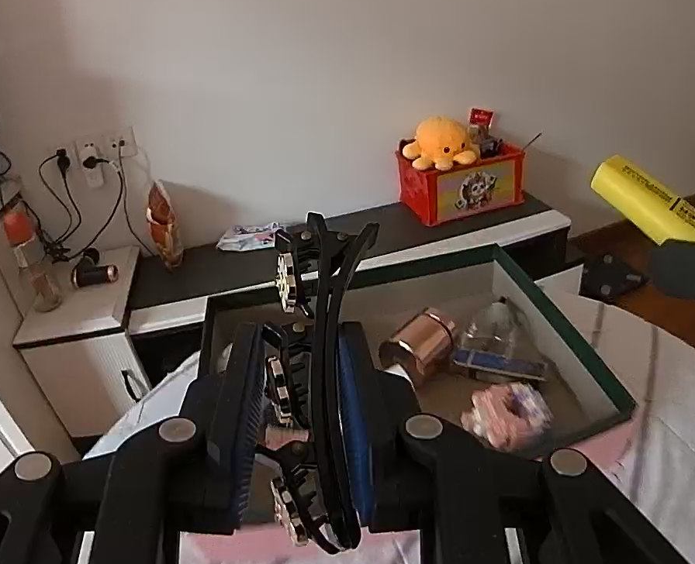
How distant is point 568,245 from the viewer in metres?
1.339

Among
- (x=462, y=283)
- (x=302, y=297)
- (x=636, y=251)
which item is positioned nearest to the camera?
(x=302, y=297)

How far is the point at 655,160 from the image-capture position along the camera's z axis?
1.721 meters

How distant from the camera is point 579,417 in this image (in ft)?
1.053

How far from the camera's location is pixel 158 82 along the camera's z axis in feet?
3.595

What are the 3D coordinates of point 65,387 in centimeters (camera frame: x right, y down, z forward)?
(-69.4, 29.1, 103.4)

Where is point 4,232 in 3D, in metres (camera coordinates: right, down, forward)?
(-0.843, -0.097, 0.957)

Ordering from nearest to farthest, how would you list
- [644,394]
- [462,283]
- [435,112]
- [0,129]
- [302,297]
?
[302,297] → [644,394] → [462,283] → [0,129] → [435,112]

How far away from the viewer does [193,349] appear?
1105 mm

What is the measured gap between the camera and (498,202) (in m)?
1.314

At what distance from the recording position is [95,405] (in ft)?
3.554

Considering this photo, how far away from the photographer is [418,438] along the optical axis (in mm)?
82

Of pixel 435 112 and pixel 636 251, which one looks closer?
pixel 435 112

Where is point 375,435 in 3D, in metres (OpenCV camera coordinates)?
(0.005, 0.028, 0.085)

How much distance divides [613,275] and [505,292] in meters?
1.447

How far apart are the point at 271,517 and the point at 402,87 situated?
4.170 ft

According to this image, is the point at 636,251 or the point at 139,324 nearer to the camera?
the point at 139,324

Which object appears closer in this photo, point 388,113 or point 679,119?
point 388,113

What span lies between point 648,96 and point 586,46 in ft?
1.426

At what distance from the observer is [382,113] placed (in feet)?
4.305

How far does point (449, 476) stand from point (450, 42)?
1.423 metres

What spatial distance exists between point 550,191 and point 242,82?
1144mm

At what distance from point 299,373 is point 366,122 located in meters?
1.284
